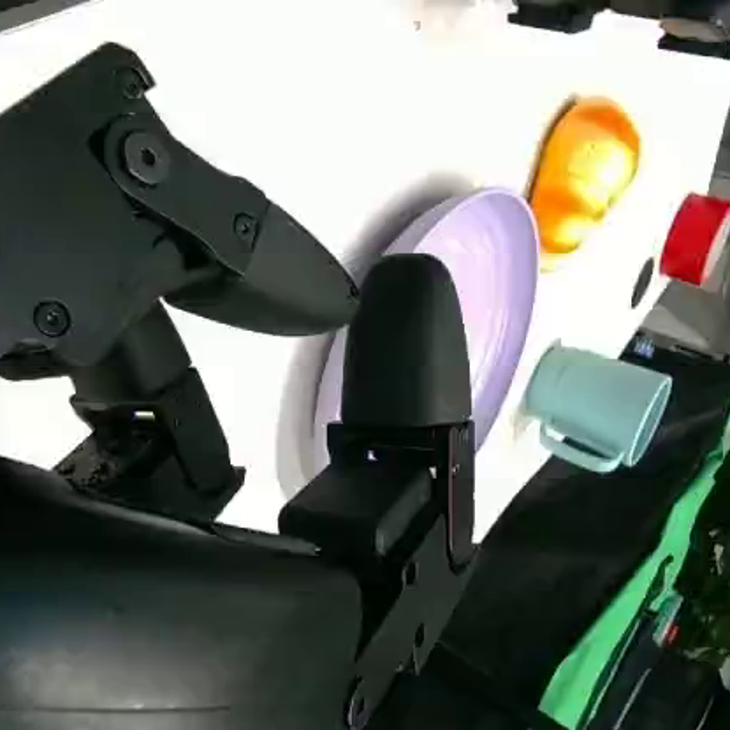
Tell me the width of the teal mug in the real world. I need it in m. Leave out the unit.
0.113
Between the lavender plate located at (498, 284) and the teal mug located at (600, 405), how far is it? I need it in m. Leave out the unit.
0.180
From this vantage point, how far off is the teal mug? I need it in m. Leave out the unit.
0.539
